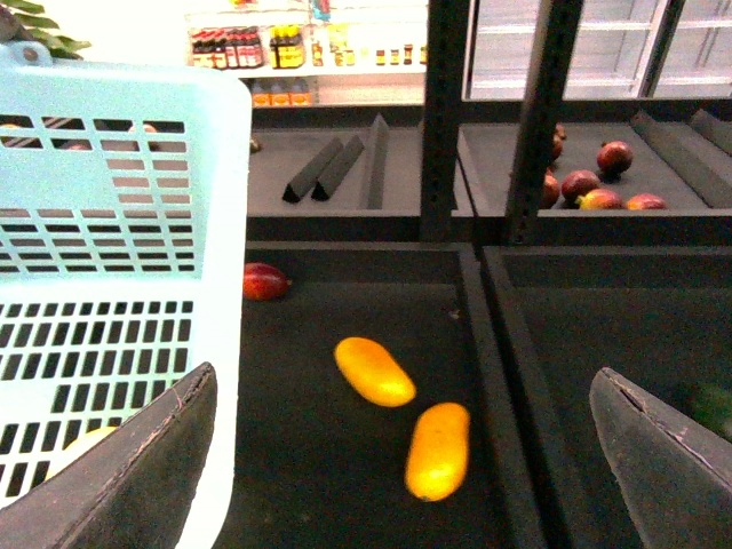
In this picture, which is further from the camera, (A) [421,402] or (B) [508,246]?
(B) [508,246]

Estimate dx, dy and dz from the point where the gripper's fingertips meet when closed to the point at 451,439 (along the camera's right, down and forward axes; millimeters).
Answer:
(90, 162, 423)

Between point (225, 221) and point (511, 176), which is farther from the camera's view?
point (511, 176)

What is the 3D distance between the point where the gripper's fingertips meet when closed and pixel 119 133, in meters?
0.283

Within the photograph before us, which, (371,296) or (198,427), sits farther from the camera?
(371,296)

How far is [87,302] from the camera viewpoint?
1.295 feet

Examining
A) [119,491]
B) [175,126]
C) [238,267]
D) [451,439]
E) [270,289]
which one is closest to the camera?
[119,491]

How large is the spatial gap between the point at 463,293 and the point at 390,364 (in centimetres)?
19.3

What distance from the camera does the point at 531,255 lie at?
30.30 inches

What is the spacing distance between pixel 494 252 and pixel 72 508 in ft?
2.574

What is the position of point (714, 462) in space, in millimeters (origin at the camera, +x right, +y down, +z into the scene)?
(54, 29, 71)

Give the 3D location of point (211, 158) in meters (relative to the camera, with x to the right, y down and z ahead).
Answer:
(-0.106, -0.083, 0.310)

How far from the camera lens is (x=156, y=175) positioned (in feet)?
1.054

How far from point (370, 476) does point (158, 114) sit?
42.5cm

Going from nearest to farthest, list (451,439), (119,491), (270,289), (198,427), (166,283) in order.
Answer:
1. (119,491)
2. (198,427)
3. (166,283)
4. (451,439)
5. (270,289)

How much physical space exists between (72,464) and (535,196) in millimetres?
795

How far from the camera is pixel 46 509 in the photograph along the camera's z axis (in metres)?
0.061

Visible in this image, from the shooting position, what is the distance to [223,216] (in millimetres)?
235

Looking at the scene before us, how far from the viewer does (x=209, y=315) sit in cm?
20.9

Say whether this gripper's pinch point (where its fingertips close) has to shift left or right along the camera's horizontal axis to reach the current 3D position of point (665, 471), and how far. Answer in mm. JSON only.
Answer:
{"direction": "right", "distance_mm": 44}

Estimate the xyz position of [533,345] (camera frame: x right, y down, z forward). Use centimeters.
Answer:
(23.0, 9.1, 62.4)

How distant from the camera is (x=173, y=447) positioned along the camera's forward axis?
3.15 inches

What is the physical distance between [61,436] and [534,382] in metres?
0.495

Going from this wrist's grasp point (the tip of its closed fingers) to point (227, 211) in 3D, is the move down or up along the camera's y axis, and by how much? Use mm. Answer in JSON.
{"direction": "up", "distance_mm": 58}

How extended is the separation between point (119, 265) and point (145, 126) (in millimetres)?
151

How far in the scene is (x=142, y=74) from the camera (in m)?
0.274

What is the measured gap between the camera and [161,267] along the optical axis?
0.405m
